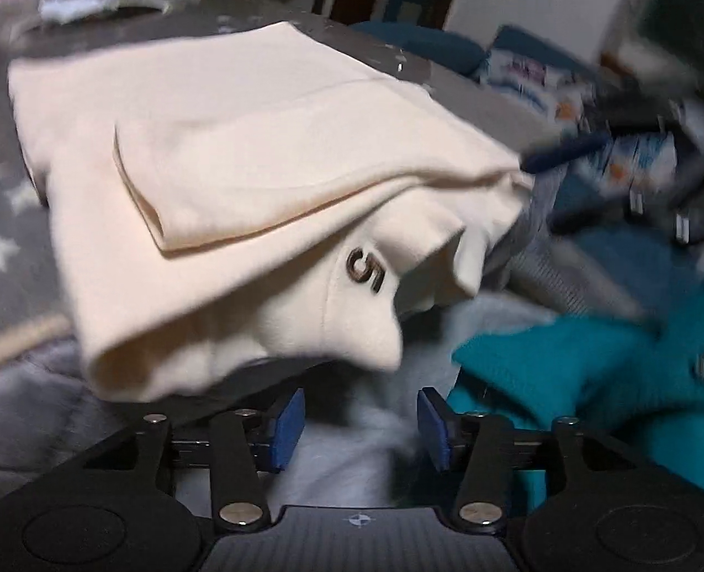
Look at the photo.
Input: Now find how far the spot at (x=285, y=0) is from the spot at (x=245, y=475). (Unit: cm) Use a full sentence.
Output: The direct distance between the spot at (x=245, y=475) and the spot at (x=285, y=0) works out to 327 cm.
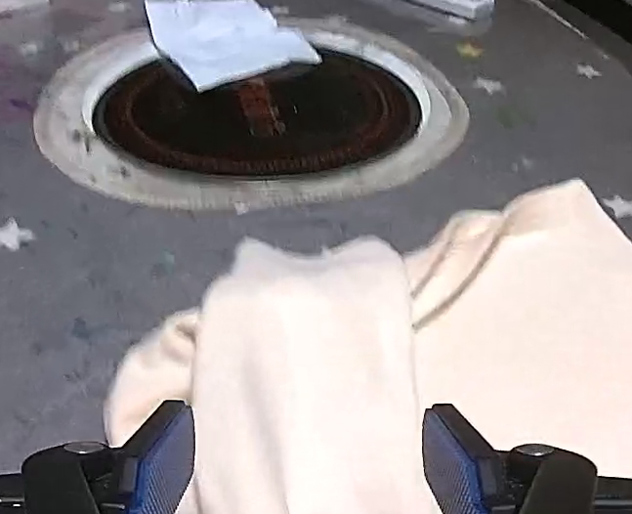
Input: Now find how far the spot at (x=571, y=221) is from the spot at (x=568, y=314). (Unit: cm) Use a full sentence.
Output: The direct distance between the spot at (x=568, y=314) and the spot at (x=571, y=221) works out to 7 cm.
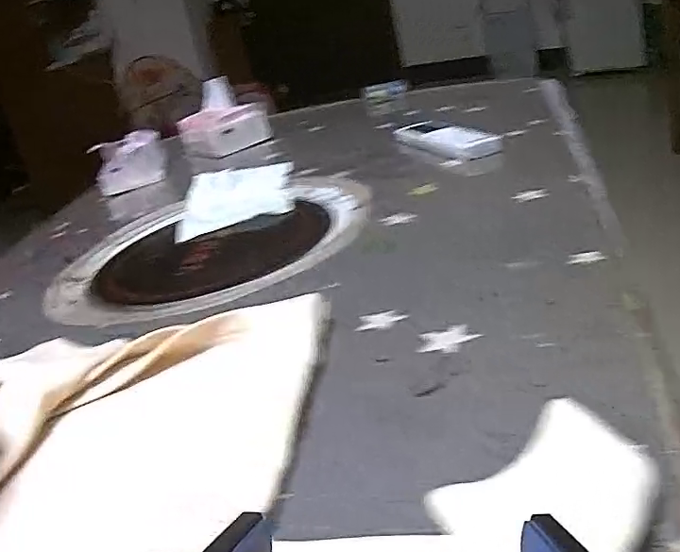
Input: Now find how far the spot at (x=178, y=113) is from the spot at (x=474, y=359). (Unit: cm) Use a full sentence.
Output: The direct distance between the spot at (x=474, y=359) and the spot at (x=178, y=113) works out to 403 cm.
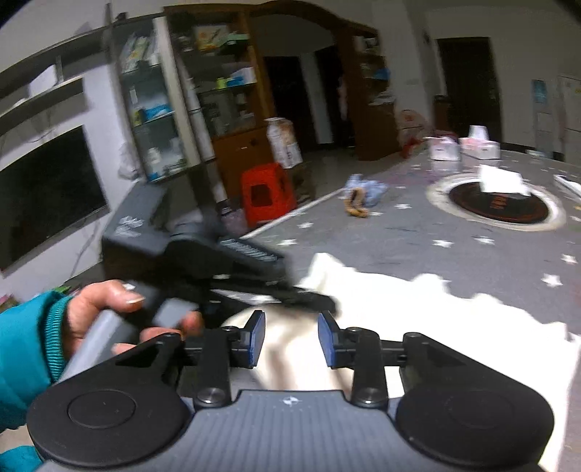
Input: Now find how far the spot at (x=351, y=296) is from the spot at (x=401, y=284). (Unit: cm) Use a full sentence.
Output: The direct distance between the spot at (x=401, y=284) and the spot at (x=351, y=296) works out to 5 cm.
